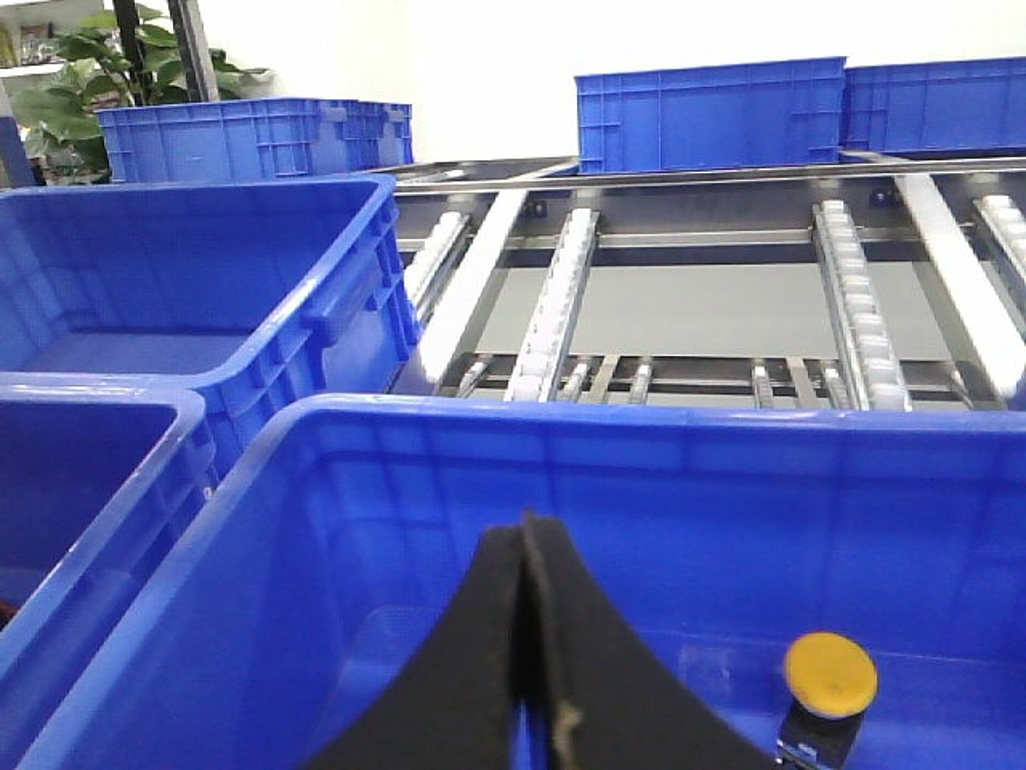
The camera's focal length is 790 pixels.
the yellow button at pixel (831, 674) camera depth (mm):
353
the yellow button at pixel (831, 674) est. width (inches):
1.5
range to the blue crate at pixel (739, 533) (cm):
41.0
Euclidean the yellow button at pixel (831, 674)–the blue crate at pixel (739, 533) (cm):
8.0
